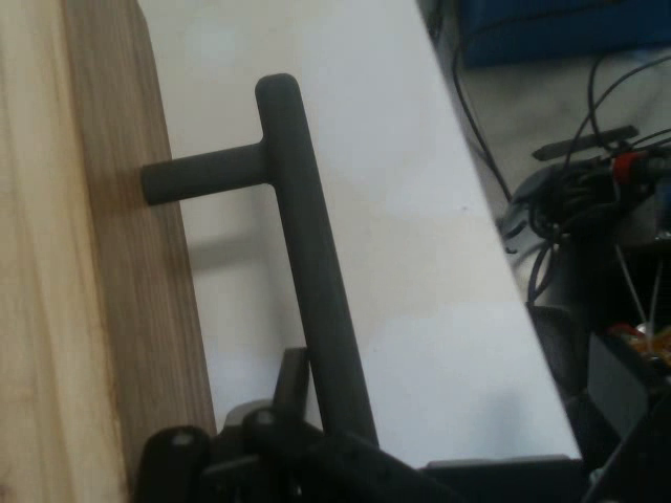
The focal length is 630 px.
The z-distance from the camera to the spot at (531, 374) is 10.2 inches.
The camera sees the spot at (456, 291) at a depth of 10.6 inches.
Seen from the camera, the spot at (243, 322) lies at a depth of 10.5 inches.
